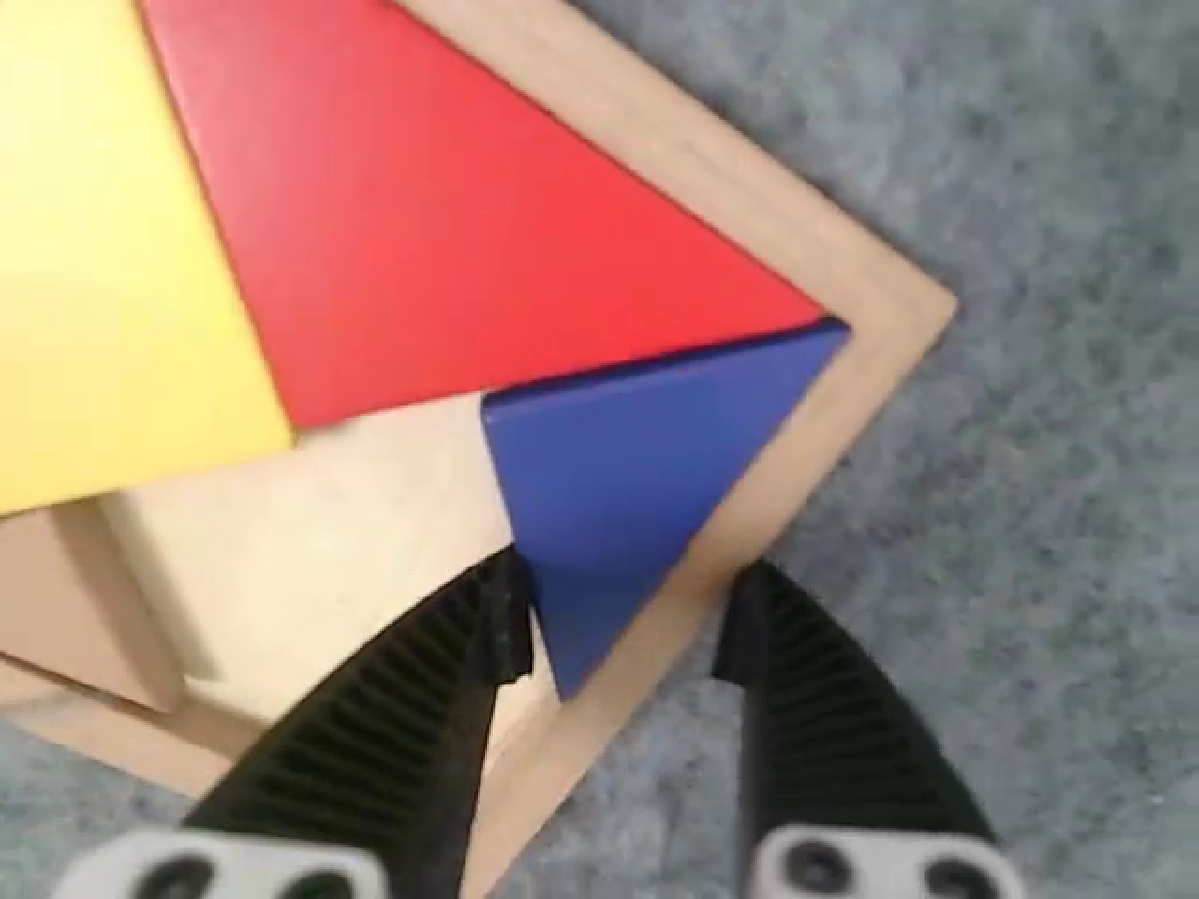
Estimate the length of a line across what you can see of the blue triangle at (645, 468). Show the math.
Actual size ≈ 3.1 cm
Edges: (534, 384), (707, 516)
Size in pixels = sqrt((707 - 534)^2 + (516 - 384)^2) = 218 px
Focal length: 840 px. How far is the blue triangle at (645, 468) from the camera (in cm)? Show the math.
Distance = focal length * actual size / size in pixels = 840 * 3.1 / 218 = 11.9 cm
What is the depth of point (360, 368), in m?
0.112
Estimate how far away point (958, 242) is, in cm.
11.4
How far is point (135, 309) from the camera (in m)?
0.107
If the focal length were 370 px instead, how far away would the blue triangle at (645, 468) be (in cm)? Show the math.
Distance = focal length * actual size / size in pixels = 370 * 3.1 / 218 = 5.3 cm
